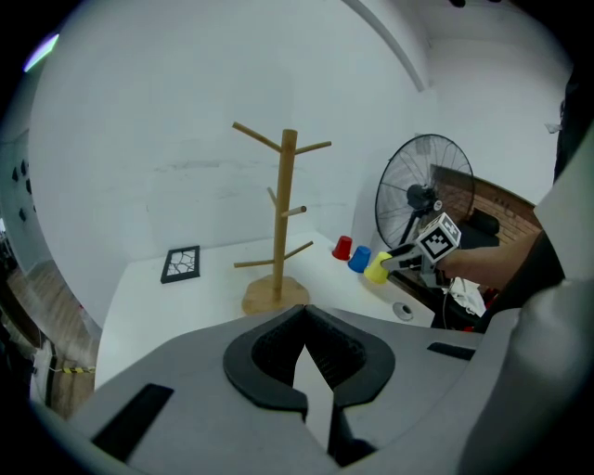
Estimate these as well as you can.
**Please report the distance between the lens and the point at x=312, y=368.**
~196 mm

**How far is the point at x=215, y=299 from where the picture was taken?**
~294 mm

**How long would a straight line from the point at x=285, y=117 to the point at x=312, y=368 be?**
~691 mm

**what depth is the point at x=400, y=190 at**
~680 mm

